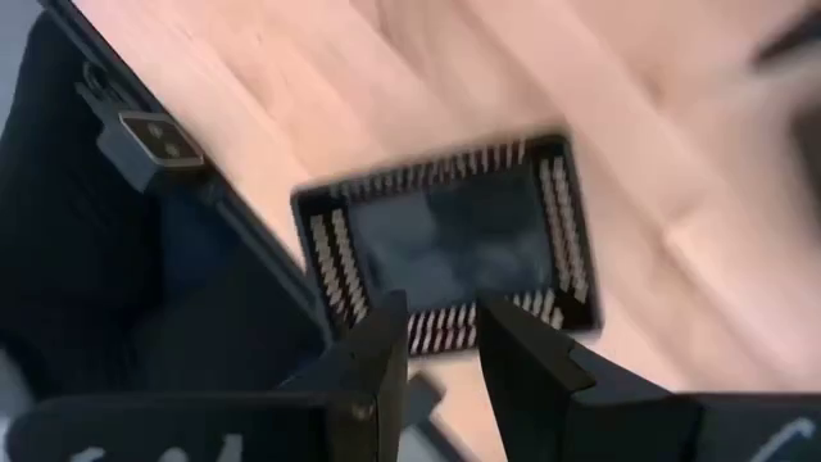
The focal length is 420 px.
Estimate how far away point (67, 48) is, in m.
0.34
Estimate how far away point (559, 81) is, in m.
0.25
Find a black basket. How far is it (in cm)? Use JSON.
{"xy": [443, 229], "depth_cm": 27.6}
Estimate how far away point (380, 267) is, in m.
0.29
